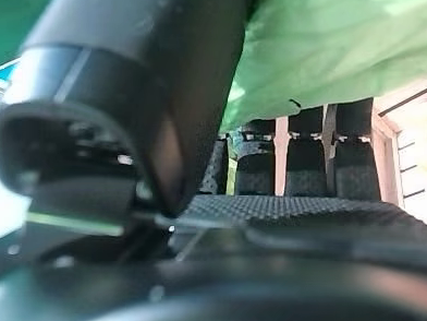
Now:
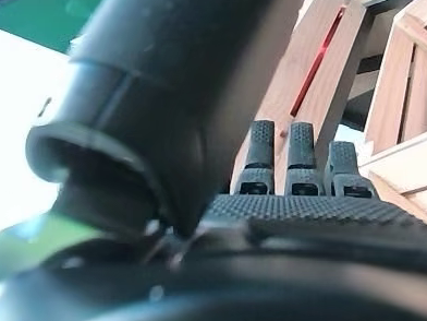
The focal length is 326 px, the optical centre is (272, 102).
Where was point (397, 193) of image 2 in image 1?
hidden
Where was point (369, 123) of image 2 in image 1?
hidden
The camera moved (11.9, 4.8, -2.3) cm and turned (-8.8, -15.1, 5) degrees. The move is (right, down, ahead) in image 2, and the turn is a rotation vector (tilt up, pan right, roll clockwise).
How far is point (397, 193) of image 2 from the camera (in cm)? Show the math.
In image 1: hidden, so can't triangulate
Depth by eye ≈ 46.3 cm
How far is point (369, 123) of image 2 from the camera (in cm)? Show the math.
In image 1: hidden, so can't triangulate
Depth by eye ≈ 50.3 cm
